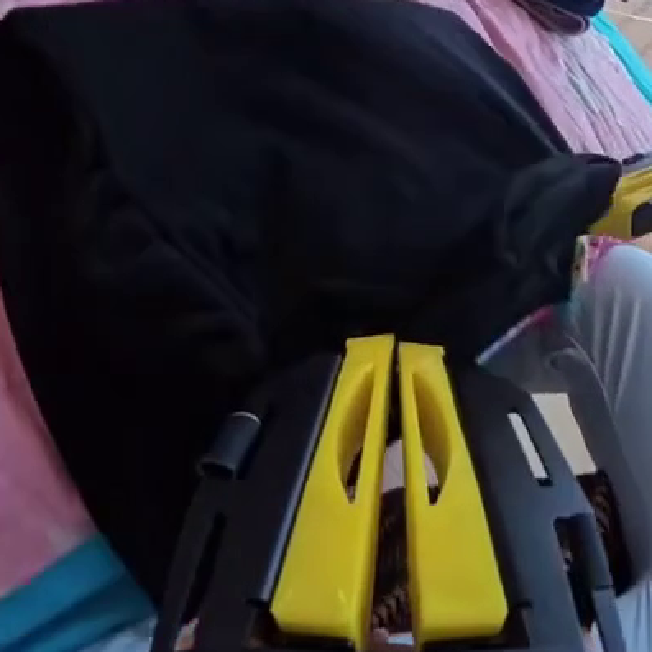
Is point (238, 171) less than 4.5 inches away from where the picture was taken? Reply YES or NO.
NO

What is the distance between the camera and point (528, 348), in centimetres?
Around 58.6 centimetres.

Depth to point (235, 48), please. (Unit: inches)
It's about 11.0 inches away.

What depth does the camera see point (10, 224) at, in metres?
Roughly 0.186 metres.

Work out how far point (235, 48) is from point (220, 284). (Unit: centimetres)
It comes to 17.5 centimetres.

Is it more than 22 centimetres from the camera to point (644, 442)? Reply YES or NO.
YES

